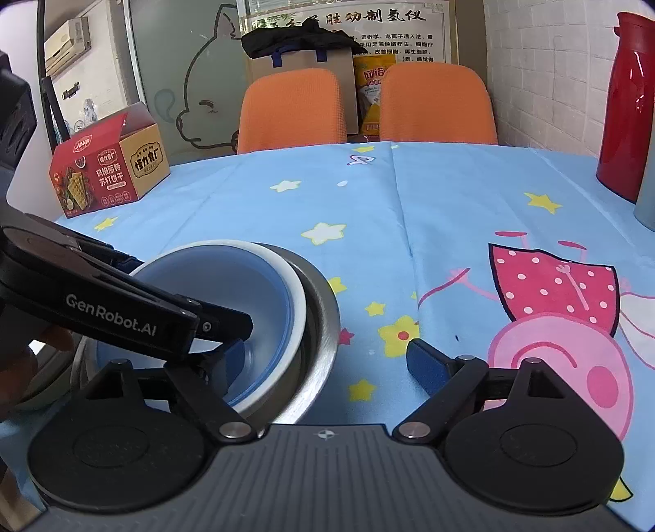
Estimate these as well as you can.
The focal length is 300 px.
estimated depth of pixel (450,99)	78 cm
estimated depth of pixel (367,456)	5 cm
estimated depth of pixel (414,121)	82 cm
estimated depth of pixel (209,230)	31 cm
estimated depth of pixel (284,273)	13 cm
estimated depth of pixel (437,348)	16 cm
distance camera to pixel (186,270)	16 cm
